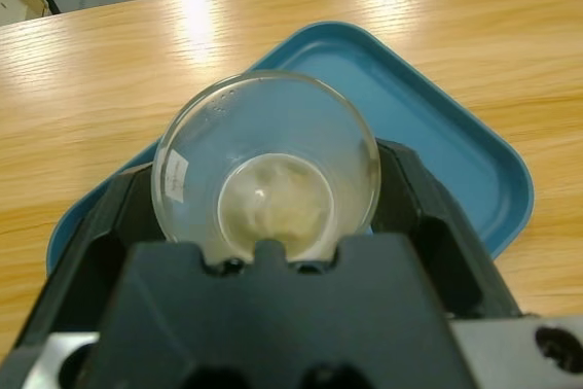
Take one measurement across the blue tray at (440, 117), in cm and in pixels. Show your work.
Real size ≈ 16.9 cm
Opposite edges: (291, 36), (528, 219)
Apparent size = √((528 - 291)² + (219 - 36)²) = 299 px
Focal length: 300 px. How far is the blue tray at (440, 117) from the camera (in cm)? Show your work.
Distance from the camera = focal length · real size / apparent size = 300 · 16.9 / 299 = 17.0 cm
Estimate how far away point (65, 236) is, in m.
0.178
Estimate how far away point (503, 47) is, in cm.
19.7
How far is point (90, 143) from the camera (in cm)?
20.5
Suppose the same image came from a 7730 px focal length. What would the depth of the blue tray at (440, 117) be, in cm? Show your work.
Distance from the camera = focal length · real size / apparent size = 7730 · 16.9 / 299 = 436.9 cm
